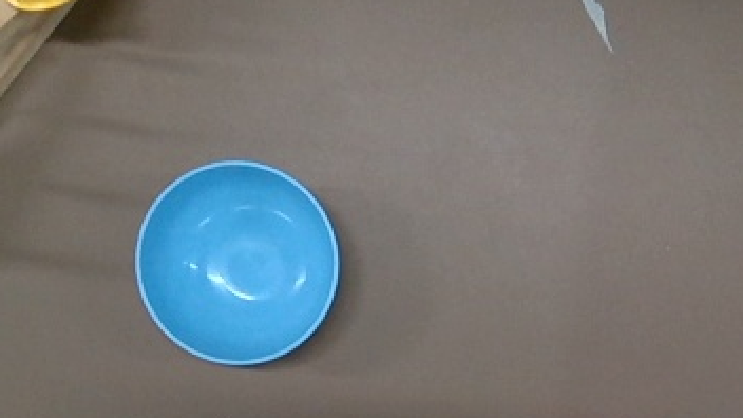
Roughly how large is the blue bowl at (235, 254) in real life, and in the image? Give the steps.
True span ~ 13.6 cm
Edges: (237, 161), (237, 364)
Span in pixels = 364 - 161 = 203 px
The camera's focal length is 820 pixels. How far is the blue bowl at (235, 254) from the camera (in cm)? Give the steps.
Distance from the camera = focal length * true span / span in pixels = 820 * 13.6 / 203 = 54.9 cm
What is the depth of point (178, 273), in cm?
56.0
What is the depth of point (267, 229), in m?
0.57
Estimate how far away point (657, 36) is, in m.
0.58
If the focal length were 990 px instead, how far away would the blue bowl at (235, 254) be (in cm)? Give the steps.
Distance from the camera = focal length * true span / span in pixels = 990 * 13.6 / 203 = 66.3 cm
